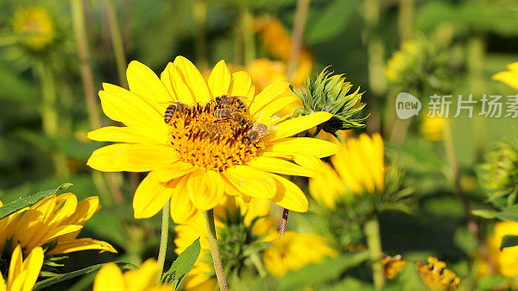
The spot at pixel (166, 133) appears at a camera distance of 36.8 cm.
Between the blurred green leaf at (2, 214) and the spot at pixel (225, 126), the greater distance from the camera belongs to the spot at pixel (225, 126).
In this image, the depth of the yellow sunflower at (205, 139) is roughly 35.9 cm.
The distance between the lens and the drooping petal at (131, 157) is 33.7 cm.
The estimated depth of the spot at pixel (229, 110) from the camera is 36.8 cm.
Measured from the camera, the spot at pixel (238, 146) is 36.2 cm away.
